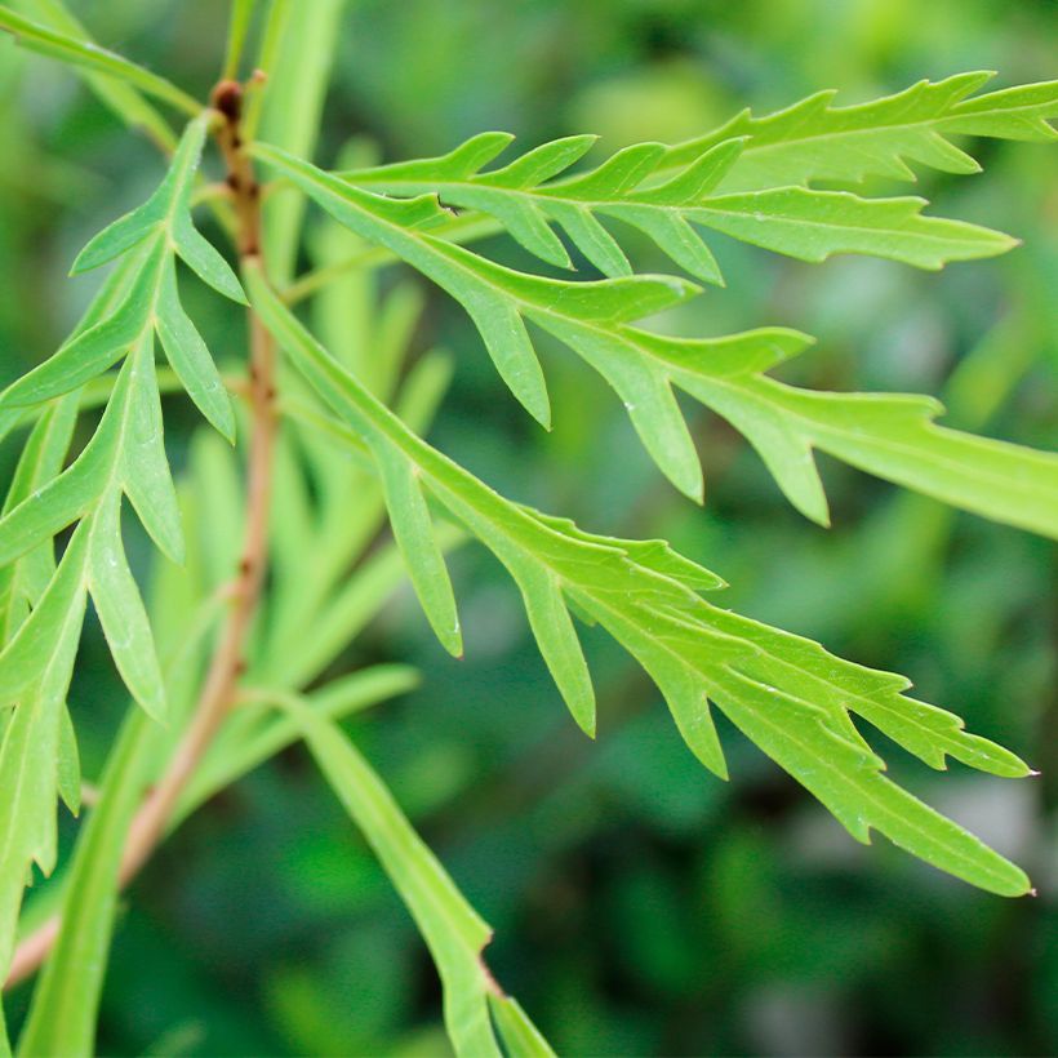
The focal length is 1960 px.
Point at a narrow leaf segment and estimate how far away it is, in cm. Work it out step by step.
Position in the image: (692, 641)
Opposite edges: (247, 274), (1027, 880)
Span in pixels = √((1027 − 247)² + (880 − 274)²) = 988 px
Actual span ≈ 9.0 cm
Distance from the camera = focal length × actual span / span in pixels = 1960 × 9.0 / 988 = 17.9 cm
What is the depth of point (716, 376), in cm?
17.9
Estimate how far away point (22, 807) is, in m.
0.177
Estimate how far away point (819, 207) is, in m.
0.179
